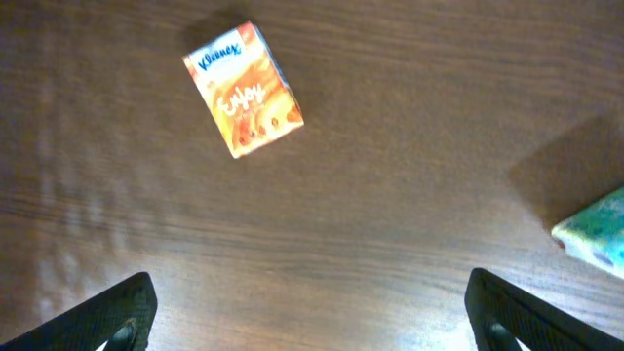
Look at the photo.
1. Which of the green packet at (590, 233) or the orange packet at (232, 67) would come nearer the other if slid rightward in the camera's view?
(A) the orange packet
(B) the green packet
(A) the orange packet
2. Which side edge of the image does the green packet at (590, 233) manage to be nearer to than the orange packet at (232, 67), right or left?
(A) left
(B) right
(B) right
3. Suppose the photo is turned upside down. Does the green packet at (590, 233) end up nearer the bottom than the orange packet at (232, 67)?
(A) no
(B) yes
(A) no
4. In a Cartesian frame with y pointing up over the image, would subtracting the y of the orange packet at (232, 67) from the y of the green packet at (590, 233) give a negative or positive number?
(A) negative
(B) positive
(A) negative
